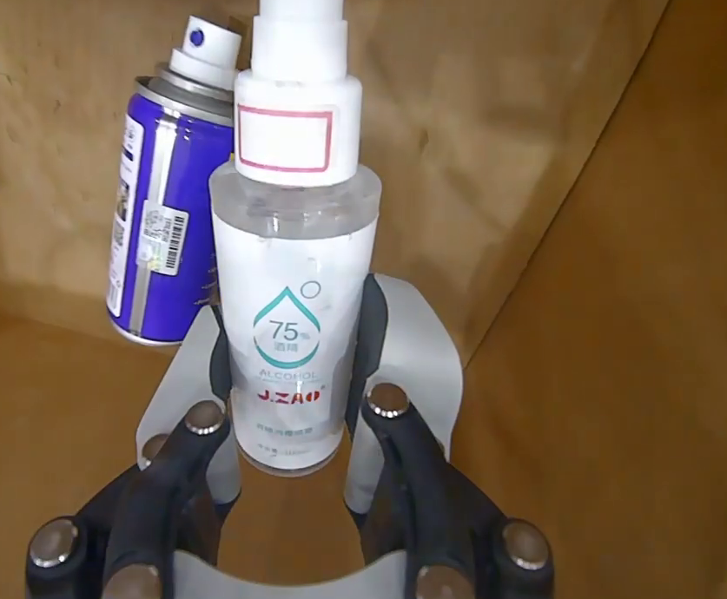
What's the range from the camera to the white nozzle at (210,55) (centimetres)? The white nozzle at (210,55) has a depth from the camera of 12.8 centimetres.
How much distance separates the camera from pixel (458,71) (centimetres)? The distance between the camera and pixel (458,71) comes out to 15.7 centimetres.
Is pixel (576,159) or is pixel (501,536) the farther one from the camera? Seen from the camera, of pixel (576,159) and pixel (501,536) the further one is pixel (576,159).
